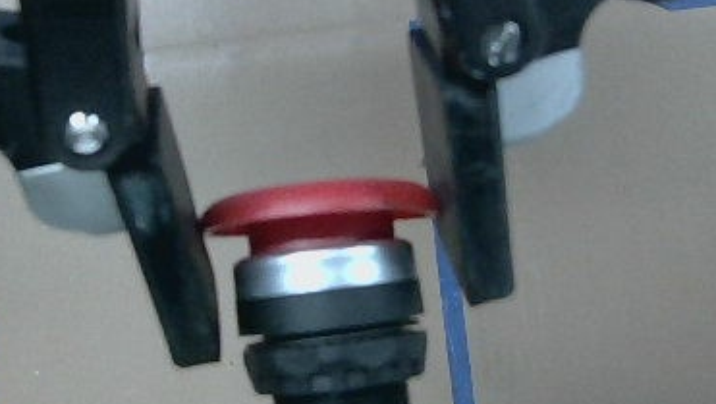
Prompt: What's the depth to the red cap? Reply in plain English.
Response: I'd estimate 5.0 in.

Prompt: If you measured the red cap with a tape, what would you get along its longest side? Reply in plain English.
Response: That's around 1.4 in.

